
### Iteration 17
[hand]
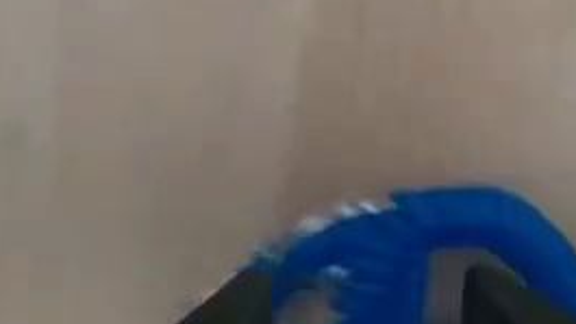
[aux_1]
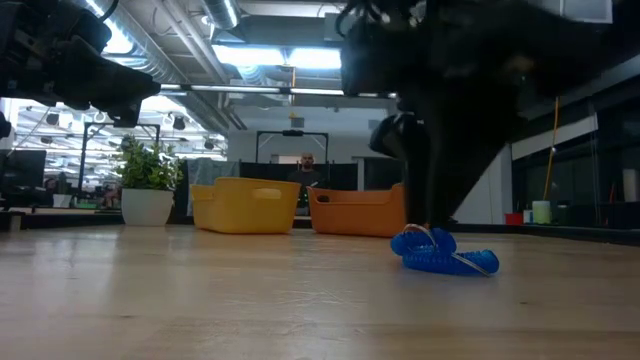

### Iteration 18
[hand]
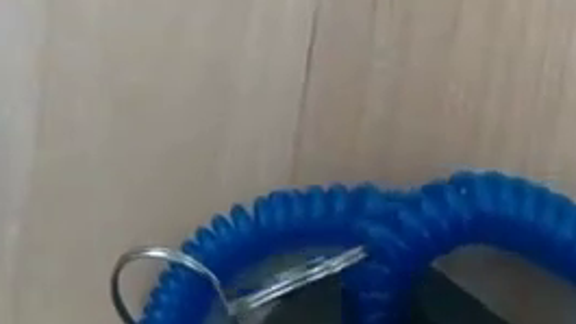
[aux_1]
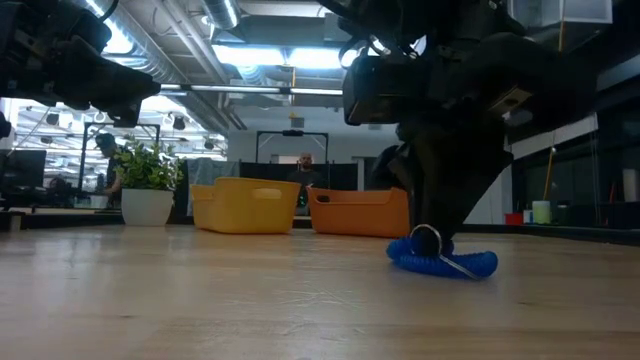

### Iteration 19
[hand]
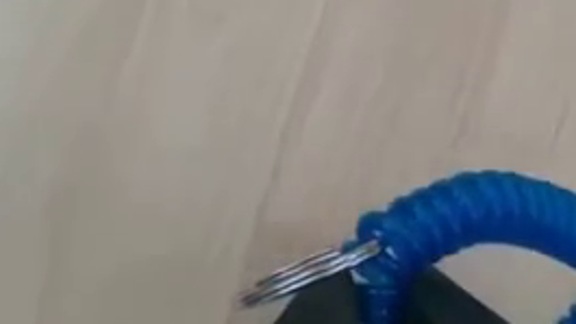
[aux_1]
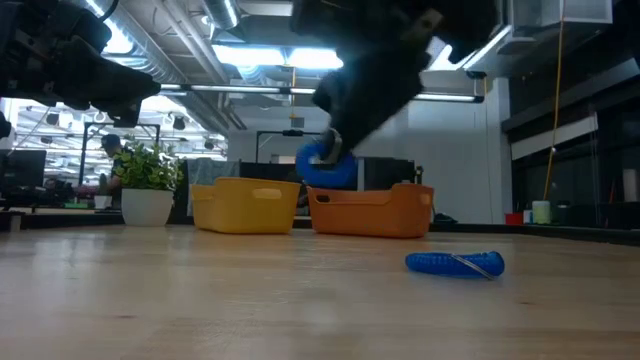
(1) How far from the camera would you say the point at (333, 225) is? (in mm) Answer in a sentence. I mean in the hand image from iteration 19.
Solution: Along the camera's viewing axis, the point at (333, 225) is 179 mm out.
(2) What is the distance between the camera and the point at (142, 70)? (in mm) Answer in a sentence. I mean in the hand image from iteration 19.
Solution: The camera sees the point at (142, 70) at a depth of 188 mm.
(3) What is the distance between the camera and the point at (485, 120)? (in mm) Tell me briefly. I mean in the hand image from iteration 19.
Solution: The depth at the point at (485, 120) is 181 mm.
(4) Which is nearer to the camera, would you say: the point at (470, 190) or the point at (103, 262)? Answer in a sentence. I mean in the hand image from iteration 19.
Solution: The nearer to the camera, of the point at (470, 190) and the point at (103, 262), is the point at (470, 190).
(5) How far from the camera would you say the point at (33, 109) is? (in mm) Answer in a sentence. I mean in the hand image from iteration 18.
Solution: Seen from the camera, the point at (33, 109) lies at a depth of 131 mm.
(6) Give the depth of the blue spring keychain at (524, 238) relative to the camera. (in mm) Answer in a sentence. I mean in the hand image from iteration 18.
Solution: Seen from the camera, the blue spring keychain at (524, 238) lies at a depth of 102 mm.
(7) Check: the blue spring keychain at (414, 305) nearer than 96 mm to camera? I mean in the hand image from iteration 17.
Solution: No.
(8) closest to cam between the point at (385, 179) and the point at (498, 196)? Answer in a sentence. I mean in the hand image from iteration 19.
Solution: Of the point at (385, 179) and the point at (498, 196), the shallower in depth is the point at (498, 196).
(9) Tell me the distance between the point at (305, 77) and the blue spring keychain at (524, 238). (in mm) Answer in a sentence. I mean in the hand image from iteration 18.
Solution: A straight line from the point at (305, 77) to the blue spring keychain at (524, 238) would be 44 mm long.
